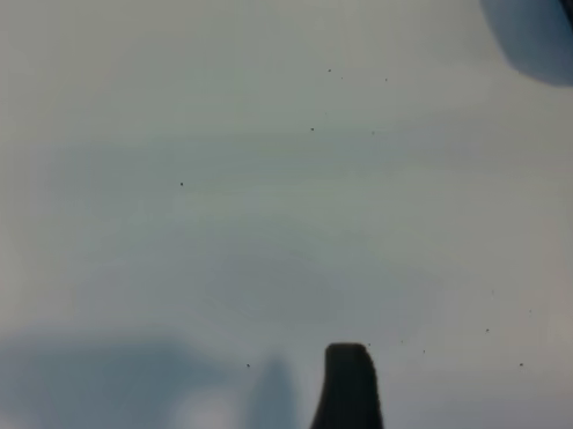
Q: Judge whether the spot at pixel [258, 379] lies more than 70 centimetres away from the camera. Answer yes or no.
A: no
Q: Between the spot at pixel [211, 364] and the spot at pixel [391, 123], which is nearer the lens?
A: spot at pixel [211, 364]
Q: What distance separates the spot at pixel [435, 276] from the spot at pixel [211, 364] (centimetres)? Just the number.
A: 14.5
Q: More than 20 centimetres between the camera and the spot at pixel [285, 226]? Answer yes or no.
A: yes
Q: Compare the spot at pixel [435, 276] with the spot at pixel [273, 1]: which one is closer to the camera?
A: spot at pixel [435, 276]
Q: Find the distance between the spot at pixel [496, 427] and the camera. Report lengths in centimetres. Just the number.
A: 33.7
